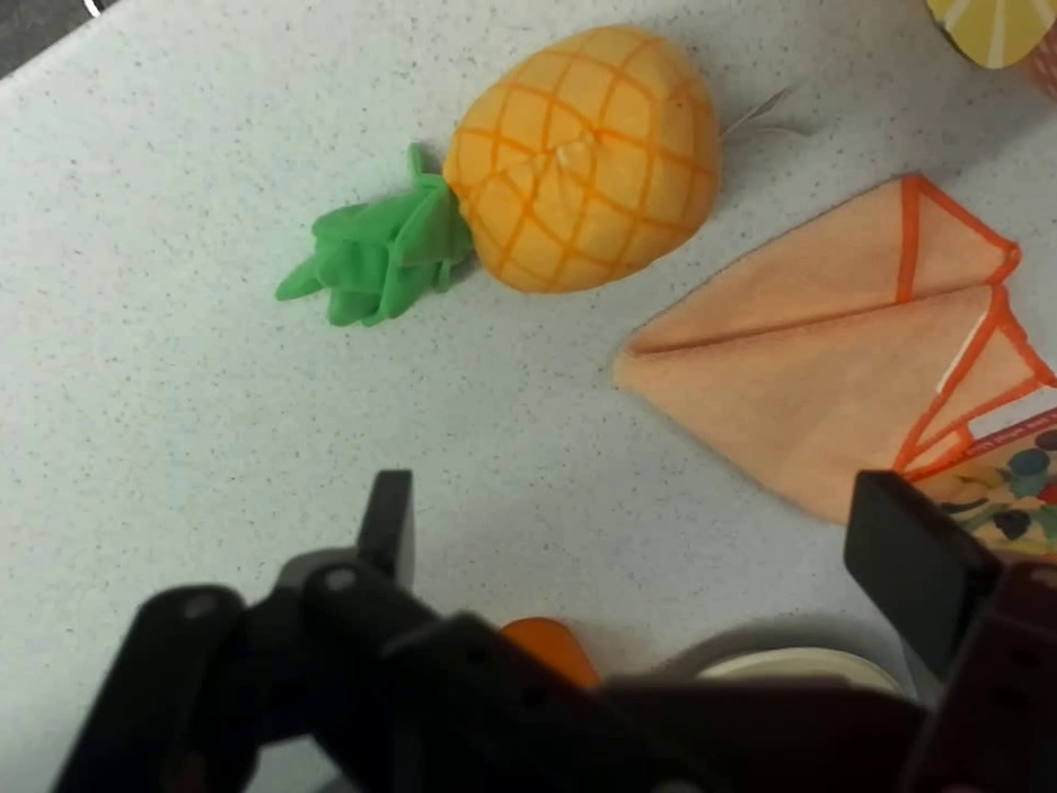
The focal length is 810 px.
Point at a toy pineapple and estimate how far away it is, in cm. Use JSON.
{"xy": [576, 185], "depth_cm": 27.0}
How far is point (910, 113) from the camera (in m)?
0.333
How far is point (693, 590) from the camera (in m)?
0.448
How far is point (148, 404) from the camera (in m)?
0.367
